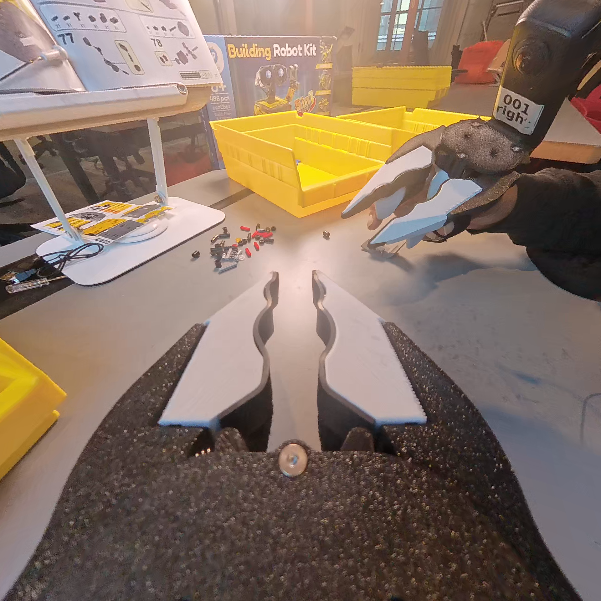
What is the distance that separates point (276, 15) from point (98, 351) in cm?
71.1

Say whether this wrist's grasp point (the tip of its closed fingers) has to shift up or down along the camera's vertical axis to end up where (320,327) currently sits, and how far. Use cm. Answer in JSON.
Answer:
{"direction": "down", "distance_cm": 2.7}

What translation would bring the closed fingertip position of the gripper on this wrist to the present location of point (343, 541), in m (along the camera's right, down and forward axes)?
(0.007, 0.054, -0.111)

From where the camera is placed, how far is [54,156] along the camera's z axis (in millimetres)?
3138

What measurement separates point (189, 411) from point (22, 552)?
0.174m

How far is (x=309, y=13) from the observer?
545mm

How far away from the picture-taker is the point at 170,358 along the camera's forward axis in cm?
8.0

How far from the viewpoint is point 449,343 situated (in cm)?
22.9

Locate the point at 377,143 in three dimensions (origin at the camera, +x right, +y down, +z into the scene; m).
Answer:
(0.137, -0.280, 0.450)

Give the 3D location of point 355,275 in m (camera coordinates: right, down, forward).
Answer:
(0.067, -0.030, 0.305)

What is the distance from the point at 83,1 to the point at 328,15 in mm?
548

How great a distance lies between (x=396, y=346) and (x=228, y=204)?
1.479ft

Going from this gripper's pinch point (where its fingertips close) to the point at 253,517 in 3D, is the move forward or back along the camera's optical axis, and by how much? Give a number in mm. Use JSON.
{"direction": "back", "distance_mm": 108}

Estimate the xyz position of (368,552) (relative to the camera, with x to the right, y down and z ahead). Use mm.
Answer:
(11, 41, 41)

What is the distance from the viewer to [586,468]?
0.519 feet

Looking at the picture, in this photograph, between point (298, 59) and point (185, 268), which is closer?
point (185, 268)

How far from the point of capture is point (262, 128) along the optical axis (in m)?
0.557

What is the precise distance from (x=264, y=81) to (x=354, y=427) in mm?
695

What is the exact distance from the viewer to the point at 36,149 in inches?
121.26

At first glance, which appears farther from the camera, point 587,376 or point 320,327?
point 587,376

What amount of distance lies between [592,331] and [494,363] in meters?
0.115

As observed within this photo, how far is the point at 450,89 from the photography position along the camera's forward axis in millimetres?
1230

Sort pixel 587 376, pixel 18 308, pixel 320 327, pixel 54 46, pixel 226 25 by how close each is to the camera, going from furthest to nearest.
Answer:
pixel 226 25 → pixel 18 308 → pixel 54 46 → pixel 587 376 → pixel 320 327

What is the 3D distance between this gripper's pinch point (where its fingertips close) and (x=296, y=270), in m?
0.163

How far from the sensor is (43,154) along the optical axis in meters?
3.176

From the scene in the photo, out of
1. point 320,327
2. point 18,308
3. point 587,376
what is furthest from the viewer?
point 18,308

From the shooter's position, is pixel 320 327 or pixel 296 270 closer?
pixel 320 327
